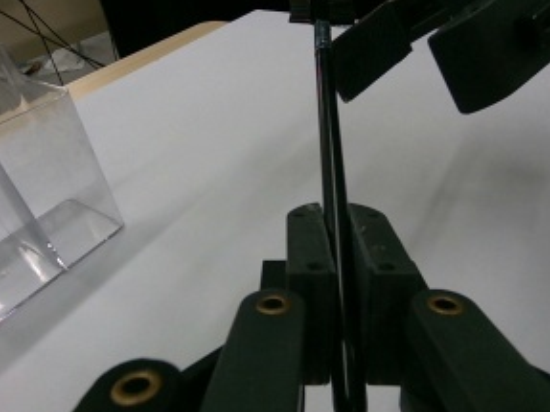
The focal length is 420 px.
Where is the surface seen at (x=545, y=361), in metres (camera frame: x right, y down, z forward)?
(0.112, 0.064, 0.164)

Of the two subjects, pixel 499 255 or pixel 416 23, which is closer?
pixel 416 23

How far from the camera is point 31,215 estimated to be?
20.2cm

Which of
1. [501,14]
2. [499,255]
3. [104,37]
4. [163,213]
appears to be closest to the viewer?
[501,14]

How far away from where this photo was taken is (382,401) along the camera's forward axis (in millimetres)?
159

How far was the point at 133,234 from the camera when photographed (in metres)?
0.249

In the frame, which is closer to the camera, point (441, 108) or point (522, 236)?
point (522, 236)

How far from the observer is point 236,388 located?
5.3cm

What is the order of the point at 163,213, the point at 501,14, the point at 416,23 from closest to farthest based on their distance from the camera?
the point at 501,14 < the point at 416,23 < the point at 163,213

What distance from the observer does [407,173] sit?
10.63 inches

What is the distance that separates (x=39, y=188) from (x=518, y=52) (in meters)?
0.201

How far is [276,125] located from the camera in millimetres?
334

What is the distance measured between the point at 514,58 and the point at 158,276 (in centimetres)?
18.6

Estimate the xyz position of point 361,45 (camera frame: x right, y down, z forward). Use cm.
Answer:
(3.6, -6.7, 17.1)

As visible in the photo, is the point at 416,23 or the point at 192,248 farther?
the point at 192,248

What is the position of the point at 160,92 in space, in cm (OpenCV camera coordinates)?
(-10.8, -10.7, 40.0)

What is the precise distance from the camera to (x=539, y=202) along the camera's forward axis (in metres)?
0.237

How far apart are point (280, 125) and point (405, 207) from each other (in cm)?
13.2

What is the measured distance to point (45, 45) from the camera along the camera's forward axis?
1500mm

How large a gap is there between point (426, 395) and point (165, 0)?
4.755 ft

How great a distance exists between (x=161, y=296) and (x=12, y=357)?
0.224 ft

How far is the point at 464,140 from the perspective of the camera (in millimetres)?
293

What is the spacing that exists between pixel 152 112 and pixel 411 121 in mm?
220
